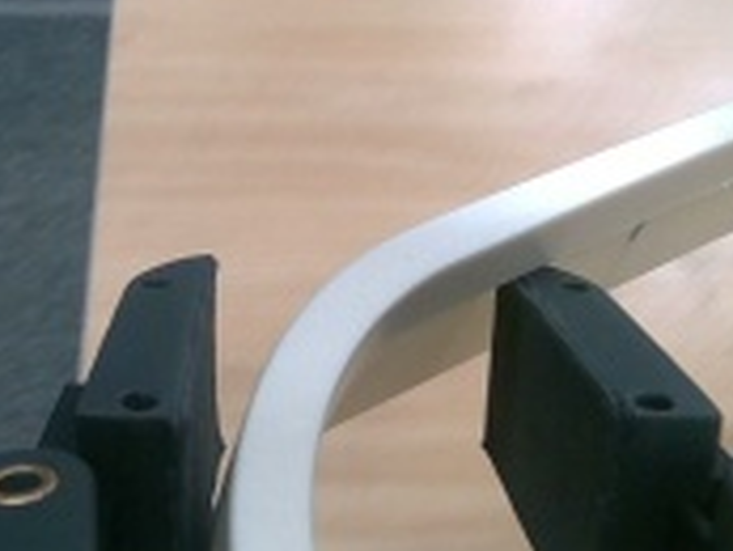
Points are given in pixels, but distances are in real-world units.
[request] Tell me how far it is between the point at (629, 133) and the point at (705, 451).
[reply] around 0.225 meters
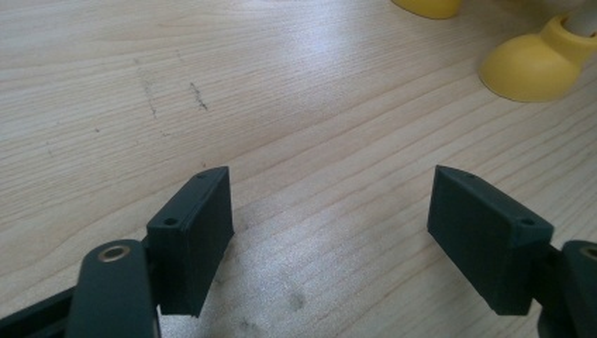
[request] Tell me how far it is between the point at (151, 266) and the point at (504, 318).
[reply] around 0.105 meters
